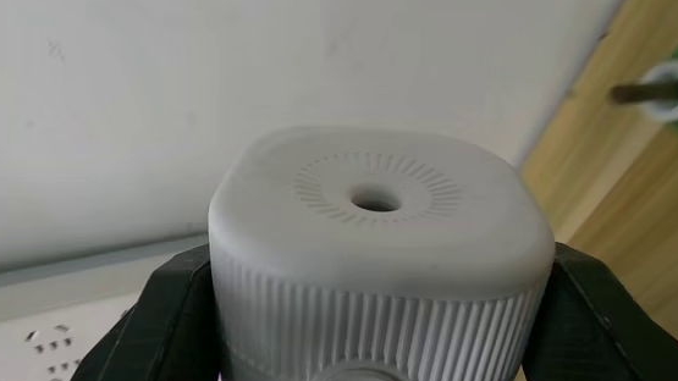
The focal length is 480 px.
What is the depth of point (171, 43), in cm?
18.0
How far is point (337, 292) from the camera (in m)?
0.065
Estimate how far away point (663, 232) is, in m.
0.232
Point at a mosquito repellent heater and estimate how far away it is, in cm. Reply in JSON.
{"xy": [376, 288], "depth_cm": 6.4}
